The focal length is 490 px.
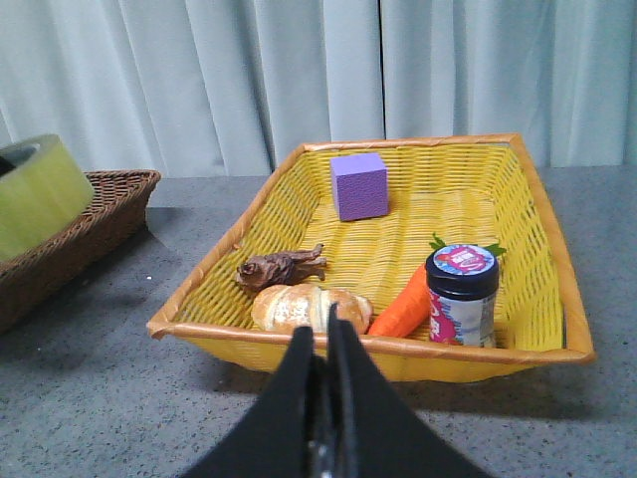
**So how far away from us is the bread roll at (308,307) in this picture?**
0.359 metres

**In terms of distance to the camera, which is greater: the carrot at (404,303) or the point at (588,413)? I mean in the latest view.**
the carrot at (404,303)

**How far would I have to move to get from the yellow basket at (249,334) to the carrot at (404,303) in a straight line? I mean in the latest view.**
0.131 metres

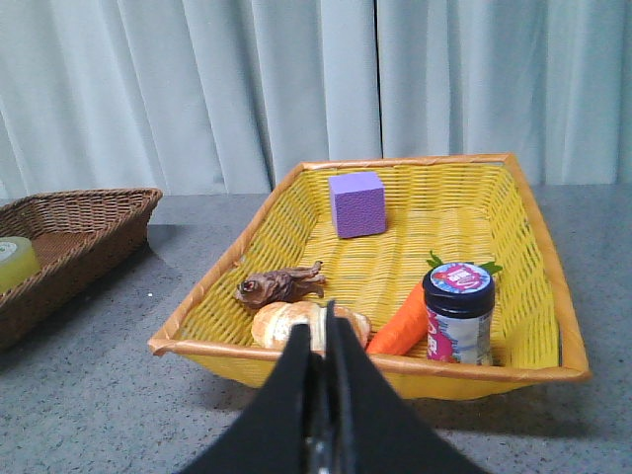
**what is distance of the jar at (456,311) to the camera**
0.329 metres

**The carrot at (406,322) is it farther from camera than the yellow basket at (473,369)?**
yes

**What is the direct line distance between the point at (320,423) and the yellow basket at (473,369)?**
0.226 metres

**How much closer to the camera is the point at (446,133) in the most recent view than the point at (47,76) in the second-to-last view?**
0.114 metres

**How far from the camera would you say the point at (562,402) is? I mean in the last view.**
0.343 metres

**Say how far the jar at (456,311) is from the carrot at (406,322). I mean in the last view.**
0.066 metres

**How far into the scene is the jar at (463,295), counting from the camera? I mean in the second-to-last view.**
0.326 metres

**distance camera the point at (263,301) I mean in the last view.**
0.427 metres

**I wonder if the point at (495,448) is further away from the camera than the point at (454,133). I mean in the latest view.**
no

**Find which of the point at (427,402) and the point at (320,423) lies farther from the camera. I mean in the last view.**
the point at (427,402)

